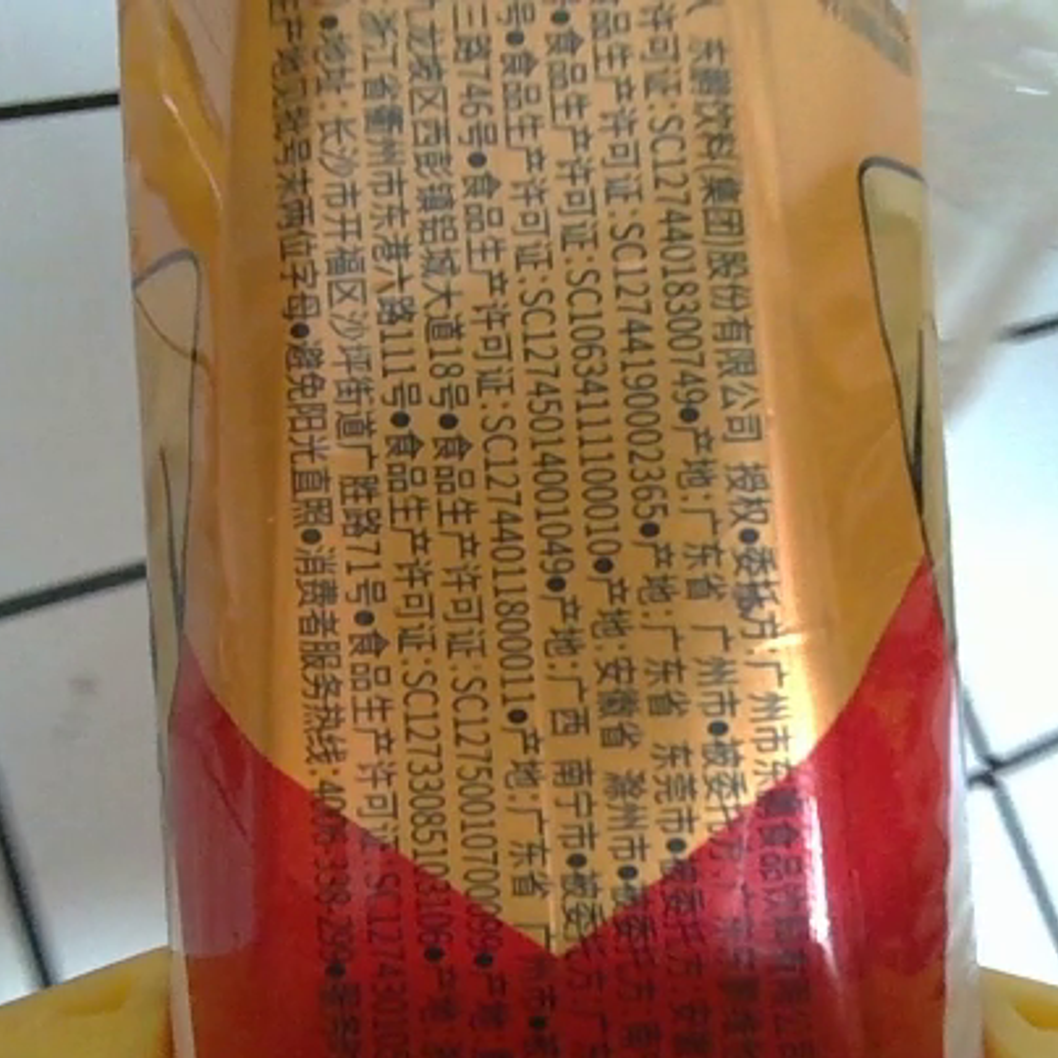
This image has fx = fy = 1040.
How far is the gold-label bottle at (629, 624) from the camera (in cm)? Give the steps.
Real span ≈ 5.3 cm
Endpoints: (152, 647), (949, 609)
Apparent span = √((949 − 152)² + (647 − 609)²) = 798 px
Distance = focal length × real span ÷ apparent span = 1040 × 5.3 ÷ 798 = 6.9 cm
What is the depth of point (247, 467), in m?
0.064
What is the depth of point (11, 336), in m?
0.200
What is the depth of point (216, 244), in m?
0.065
